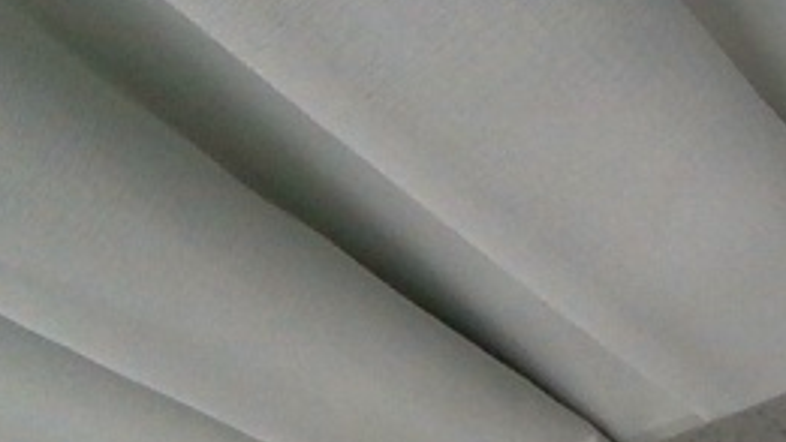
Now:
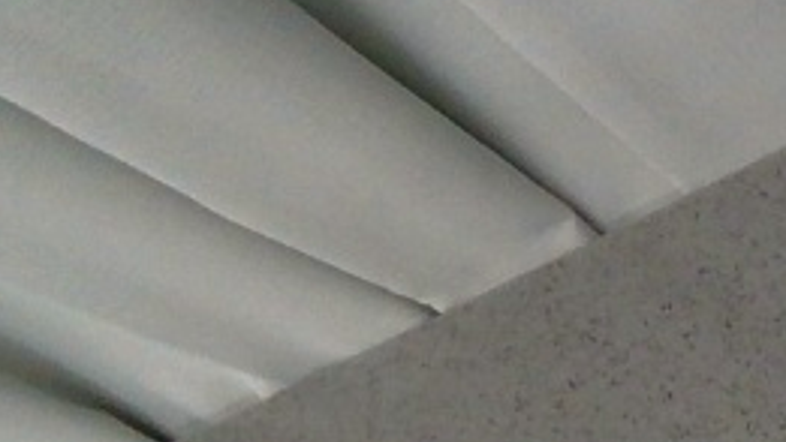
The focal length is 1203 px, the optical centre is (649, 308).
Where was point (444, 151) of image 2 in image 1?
[471, 380]
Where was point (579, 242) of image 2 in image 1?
out of view
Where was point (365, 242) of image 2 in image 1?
out of view
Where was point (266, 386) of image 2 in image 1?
out of view
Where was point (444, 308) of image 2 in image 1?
out of view
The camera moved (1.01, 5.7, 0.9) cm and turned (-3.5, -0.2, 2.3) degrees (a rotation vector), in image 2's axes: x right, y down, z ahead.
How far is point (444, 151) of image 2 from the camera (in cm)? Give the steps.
Same point in image 1: (471, 380)
Lens distortion: small
Without the rotation = (471, 380) rotated by (3.5, 0.2, -2.3) degrees = (477, 313)
Shift in y = 313 − 151 = 162 px
Pixels from centre = 313 − 308 = 5 px
Depth = (focal length × move down − pixels from centre × move ahead) ÷ shift = (1203 × 5.7 − 5 × 0.9) ÷ 162 = (6857.1 − 4.5) ÷ 162 = 6852.6 ÷ 162 = 42.3 cm
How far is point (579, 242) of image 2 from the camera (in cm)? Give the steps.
Same point in image 1: out of view, so can't triangulate
Depth by eye ≈ 47.1 cm
